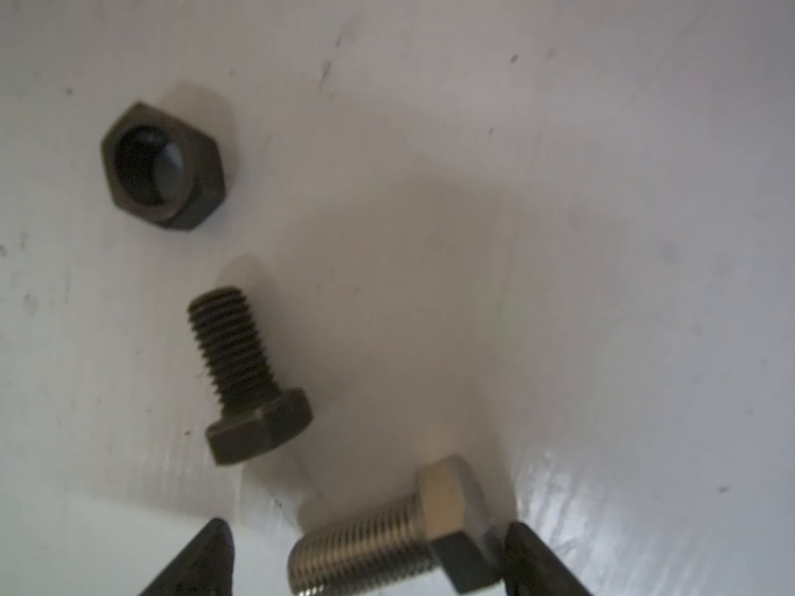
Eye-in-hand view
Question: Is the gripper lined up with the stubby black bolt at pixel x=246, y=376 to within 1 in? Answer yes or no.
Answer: No

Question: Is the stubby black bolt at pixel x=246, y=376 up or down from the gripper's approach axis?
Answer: In the gripper's own frame, pointing straight at the stubby black bolt at pixel x=246, y=376 requires the gripper to move up.

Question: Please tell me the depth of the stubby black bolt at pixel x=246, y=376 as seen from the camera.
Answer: The stubby black bolt at pixel x=246, y=376 sits about 3.1 in away.

